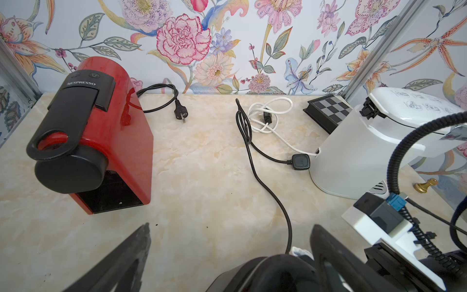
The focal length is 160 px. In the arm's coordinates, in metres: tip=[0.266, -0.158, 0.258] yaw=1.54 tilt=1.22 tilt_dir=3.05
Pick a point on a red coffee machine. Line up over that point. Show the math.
Red coffee machine: at (90, 147)
Where the gripper would land: (205, 279)
Offset right in the picture: about -0.156 m
Offset up in the picture: about 0.097 m
Picture right, in the arm's axes = (cos(yaw), sin(yaw)) = (cos(1.54), sin(1.54)) = (0.031, 1.000)
Picture up, in the arm's axes = (-sin(yaw), cos(yaw)) = (-1.000, 0.031)
Move = offset right * picture right + offset up * picture up = -0.156 * (0.031, 1.000) + 0.097 * (-1.000, 0.031) = (-0.102, -0.153) m
Target = tip + move = (0.266, -0.158) + (-0.102, -0.153) = (0.164, -0.311) m
Length of the move = sqrt((-0.102)^2 + (-0.153)^2) = 0.184 m
Already lined up (within 0.02 m)? 0.184 >= 0.02, so no
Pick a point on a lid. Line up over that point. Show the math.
Lid: at (411, 107)
Where the gripper would land: (205, 279)
Offset right in the picture: about 0.307 m
Offset up in the picture: about 0.198 m
Picture right, in the arm's axes = (cos(yaw), sin(yaw)) = (cos(1.54), sin(1.54)) = (0.031, 1.000)
Picture up, in the arm's axes = (-sin(yaw), cos(yaw)) = (-1.000, 0.031)
Move = offset right * picture right + offset up * picture up = 0.307 * (0.031, 1.000) + 0.198 * (-1.000, 0.031) = (-0.188, 0.313) m
Target = tip + move = (0.266, -0.158) + (-0.188, 0.313) = (0.078, 0.155) m
Length of the move = sqrt((-0.188)^2 + 0.313^2) = 0.365 m
Already lined up (within 0.02 m)? 0.365 >= 0.02, so no
